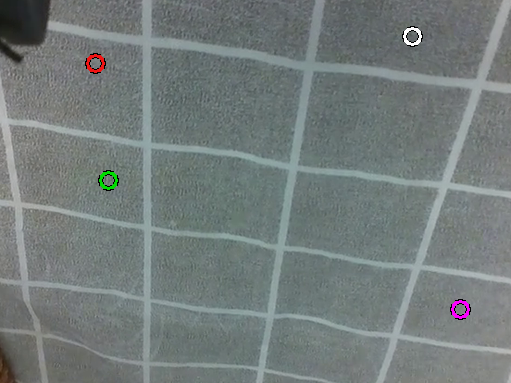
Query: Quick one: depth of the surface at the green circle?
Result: 10.5 inches from the camera.
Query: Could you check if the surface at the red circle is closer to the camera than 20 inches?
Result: Yes.
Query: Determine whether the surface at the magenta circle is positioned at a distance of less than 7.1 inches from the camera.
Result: No.
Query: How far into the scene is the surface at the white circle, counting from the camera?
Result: About 8.3 inches from the camera.
